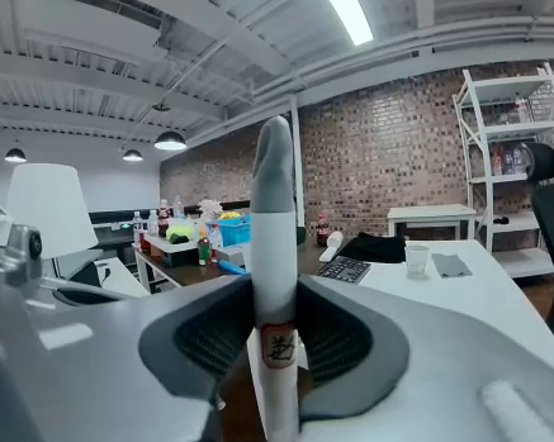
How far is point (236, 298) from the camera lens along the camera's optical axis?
9.1 cm

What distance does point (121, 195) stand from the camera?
4.148 metres

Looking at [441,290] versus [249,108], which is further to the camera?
[249,108]

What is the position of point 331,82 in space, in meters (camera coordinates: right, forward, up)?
(0.780, 2.190, 1.924)

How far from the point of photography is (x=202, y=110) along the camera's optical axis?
3.055m

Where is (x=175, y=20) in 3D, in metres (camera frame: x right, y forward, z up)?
(-1.109, 1.186, 2.023)

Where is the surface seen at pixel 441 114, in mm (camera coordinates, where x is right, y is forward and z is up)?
(1940, 1568, 1147)

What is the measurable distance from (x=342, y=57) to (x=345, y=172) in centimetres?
143.5

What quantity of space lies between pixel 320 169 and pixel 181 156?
150.83 inches

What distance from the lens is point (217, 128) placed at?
352.6 centimetres

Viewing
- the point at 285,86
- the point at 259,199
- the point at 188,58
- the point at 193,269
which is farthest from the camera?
the point at 285,86

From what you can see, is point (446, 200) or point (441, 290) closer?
point (441, 290)

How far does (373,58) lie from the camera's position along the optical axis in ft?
5.228

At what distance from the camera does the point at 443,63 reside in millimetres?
1340

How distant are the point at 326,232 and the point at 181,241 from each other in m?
0.684

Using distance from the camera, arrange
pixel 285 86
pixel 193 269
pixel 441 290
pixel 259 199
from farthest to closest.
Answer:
pixel 285 86, pixel 193 269, pixel 441 290, pixel 259 199

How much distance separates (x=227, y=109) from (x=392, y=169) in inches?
128.39

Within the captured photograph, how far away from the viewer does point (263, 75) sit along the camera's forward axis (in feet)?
7.854

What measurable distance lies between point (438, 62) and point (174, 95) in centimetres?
399.4

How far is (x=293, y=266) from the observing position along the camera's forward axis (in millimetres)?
97

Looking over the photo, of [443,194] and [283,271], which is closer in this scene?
[283,271]

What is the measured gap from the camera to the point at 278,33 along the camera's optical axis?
1.600m

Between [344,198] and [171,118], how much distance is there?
404.2 centimetres
